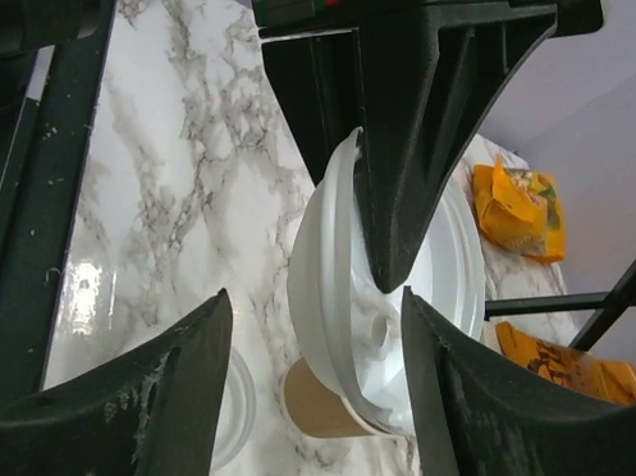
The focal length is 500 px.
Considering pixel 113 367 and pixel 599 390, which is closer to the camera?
pixel 113 367

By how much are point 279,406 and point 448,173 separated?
283 mm

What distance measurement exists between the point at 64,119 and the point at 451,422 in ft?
1.304

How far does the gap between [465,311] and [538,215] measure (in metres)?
0.539

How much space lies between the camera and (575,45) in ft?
2.356

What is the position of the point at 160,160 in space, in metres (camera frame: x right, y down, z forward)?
(-0.132, -0.065, 0.427)

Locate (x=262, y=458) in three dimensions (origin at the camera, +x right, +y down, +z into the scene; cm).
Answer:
(-4.0, 16.2, 36.7)

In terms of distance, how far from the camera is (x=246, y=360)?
394mm

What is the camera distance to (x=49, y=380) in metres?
0.309

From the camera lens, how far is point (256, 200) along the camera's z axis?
47.2cm

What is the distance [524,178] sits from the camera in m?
0.732

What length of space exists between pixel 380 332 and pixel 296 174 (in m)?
0.387

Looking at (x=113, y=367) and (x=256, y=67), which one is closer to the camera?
(x=113, y=367)

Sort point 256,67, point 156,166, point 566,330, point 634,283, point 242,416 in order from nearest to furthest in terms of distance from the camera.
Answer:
point 242,416
point 156,166
point 634,283
point 256,67
point 566,330

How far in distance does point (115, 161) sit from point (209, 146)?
9.1 cm

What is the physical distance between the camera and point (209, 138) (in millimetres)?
471

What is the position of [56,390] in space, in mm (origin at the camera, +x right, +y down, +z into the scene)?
(-44, 26, 84)

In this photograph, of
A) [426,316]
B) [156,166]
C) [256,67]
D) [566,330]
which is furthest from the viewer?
[566,330]

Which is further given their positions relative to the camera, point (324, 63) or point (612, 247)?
point (612, 247)

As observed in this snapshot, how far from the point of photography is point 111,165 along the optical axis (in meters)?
0.398

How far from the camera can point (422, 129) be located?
0.151 metres

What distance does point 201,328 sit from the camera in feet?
0.399

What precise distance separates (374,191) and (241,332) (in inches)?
11.19
